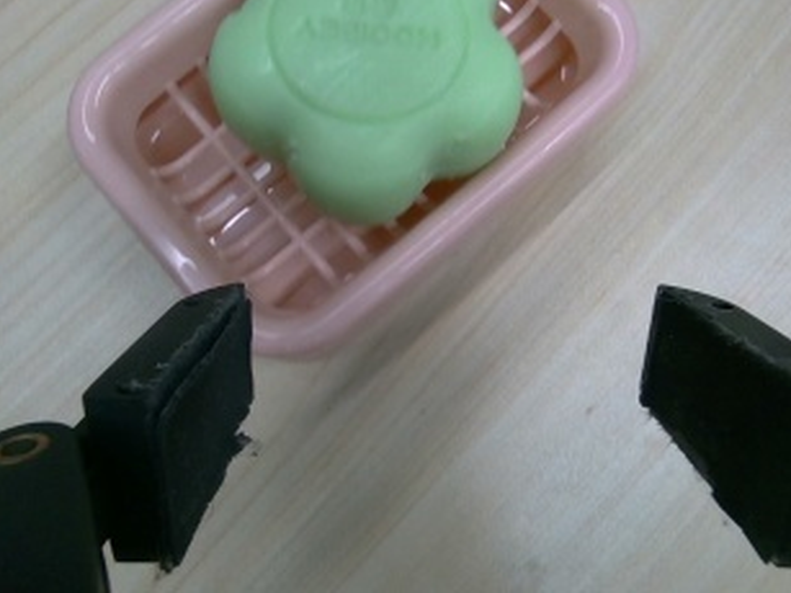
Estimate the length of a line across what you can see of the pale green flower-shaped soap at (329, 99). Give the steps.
Real span ≈ 6.1 cm
Opposite edges: (217, 99), (519, 99)
Span in the image = 519 - 217 = 302 px
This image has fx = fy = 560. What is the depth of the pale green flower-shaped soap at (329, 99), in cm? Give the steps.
Depth = focal length * real span / span in the image = 560 * 6.1 / 302 = 11.3 cm
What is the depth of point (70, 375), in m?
0.150
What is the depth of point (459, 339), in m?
0.154
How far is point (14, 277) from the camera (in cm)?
15.2
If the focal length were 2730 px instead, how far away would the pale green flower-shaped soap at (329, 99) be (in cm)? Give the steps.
Depth = focal length * real span / span in the image = 2730 * 6.1 / 302 = 55.1 cm
